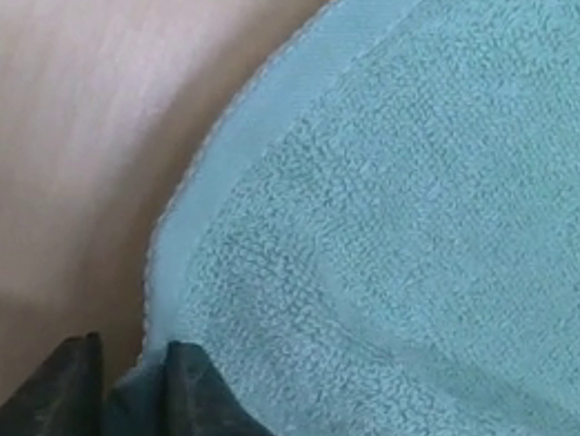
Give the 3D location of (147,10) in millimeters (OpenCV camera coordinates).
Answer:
(-23, -33, 140)

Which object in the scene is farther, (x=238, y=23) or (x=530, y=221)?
(x=530, y=221)

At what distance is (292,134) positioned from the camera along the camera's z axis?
0.511 ft

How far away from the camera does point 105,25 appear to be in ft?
0.45

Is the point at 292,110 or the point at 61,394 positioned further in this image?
the point at 292,110

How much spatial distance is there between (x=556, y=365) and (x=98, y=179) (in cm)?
10.4

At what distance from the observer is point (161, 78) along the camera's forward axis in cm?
14.3

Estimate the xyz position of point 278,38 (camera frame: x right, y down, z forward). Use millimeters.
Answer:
(-2, -30, 151)

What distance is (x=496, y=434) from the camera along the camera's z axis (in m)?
0.18

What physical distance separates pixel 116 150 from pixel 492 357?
3.49 inches

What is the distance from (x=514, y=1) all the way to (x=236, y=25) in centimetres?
5.5

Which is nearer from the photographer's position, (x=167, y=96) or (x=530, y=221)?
(x=167, y=96)

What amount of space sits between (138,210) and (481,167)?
0.222ft

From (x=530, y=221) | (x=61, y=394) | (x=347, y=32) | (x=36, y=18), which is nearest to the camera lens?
(x=61, y=394)

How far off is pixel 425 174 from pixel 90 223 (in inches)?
2.53

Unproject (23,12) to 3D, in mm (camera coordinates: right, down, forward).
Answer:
(-41, -32, 131)

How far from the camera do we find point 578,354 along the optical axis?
0.19 m

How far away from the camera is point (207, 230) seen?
0.15m

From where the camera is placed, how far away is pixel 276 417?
0.16 metres

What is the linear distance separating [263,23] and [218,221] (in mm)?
34

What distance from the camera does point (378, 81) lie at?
161 mm

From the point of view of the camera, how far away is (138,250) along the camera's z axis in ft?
0.48

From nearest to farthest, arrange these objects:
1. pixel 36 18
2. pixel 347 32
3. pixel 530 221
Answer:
pixel 36 18, pixel 347 32, pixel 530 221
